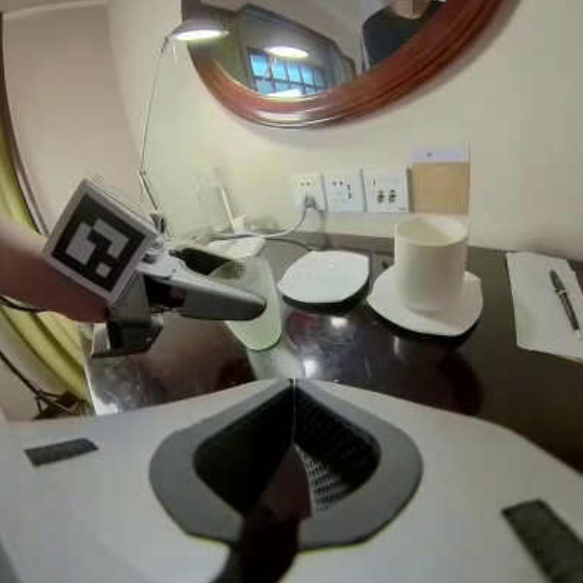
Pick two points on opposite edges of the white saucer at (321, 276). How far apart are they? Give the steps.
Actual size ≈ 14.0 cm
Edge pixels: (282, 277), (367, 277)
Size in pixels = 367 - 282 = 85 px
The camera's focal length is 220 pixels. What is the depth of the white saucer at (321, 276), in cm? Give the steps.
Distance = focal length * actual size / size in pixels = 220 * 14.0 / 85 = 36.2 cm
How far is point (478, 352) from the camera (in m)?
0.185
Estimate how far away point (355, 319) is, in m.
0.276
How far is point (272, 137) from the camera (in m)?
0.509
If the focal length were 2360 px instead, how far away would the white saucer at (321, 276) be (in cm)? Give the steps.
Distance = focal length * actual size / size in pixels = 2360 * 14.0 / 85 = 388.7 cm
